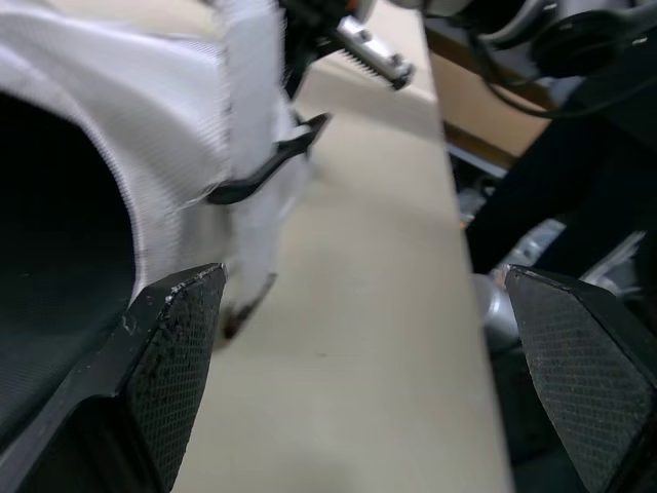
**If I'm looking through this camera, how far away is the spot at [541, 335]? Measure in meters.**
0.085m.

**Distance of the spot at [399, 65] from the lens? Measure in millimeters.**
204mm.

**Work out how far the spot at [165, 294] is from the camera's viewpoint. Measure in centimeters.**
7.2cm.

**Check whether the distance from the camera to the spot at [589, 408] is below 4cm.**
No.

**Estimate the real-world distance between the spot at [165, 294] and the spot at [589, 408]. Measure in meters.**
0.077m.

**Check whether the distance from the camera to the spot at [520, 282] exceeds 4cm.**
Yes.

